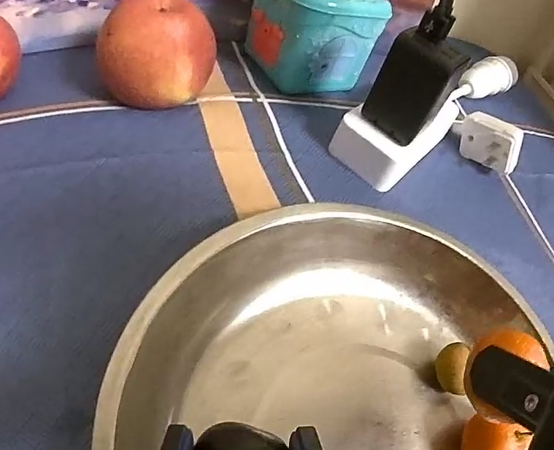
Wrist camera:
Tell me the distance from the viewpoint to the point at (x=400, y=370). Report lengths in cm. 20.6
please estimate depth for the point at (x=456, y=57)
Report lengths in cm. 23.0
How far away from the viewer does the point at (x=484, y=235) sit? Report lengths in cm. 28.6
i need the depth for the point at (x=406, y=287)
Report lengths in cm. 22.8
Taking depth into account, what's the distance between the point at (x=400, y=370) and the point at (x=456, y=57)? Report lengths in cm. 17.4
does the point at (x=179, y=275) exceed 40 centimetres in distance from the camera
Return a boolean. false
